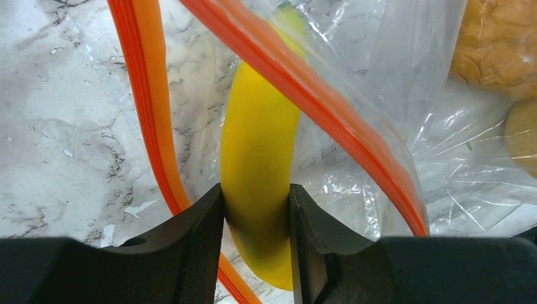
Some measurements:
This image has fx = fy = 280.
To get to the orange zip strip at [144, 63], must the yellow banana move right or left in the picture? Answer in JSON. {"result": "left"}
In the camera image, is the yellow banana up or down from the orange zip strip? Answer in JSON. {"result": "down"}
